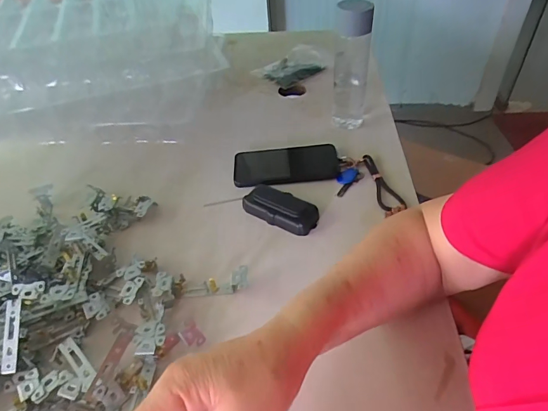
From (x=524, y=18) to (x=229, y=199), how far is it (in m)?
1.850

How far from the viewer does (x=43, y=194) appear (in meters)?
0.578

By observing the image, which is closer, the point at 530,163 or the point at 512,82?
the point at 530,163

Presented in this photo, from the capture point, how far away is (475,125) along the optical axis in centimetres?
220.7

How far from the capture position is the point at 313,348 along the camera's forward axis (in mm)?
265

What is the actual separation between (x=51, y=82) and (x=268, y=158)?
0.339 meters

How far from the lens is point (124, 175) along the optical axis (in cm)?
60.6

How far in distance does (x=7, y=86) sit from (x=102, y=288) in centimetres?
32.0

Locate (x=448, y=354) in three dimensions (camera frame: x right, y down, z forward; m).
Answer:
(0.178, 0.152, 0.377)

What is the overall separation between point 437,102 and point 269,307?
6.897 ft

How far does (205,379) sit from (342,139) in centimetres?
52.4

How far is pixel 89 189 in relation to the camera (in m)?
0.573

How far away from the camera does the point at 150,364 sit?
386 millimetres

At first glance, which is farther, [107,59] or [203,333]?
[107,59]

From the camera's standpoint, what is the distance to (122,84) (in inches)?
22.40

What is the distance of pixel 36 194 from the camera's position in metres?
0.575

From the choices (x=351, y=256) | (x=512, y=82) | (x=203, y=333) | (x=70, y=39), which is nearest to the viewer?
(x=351, y=256)

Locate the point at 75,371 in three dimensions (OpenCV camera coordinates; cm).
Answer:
(-19.0, 16.0, 37.2)

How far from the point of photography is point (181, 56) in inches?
22.92

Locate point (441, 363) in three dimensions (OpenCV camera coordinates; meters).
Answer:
(0.168, 0.158, 0.370)

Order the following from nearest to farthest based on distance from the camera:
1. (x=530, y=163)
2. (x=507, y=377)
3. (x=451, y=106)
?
(x=507, y=377) → (x=530, y=163) → (x=451, y=106)

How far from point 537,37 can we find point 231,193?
195.6cm
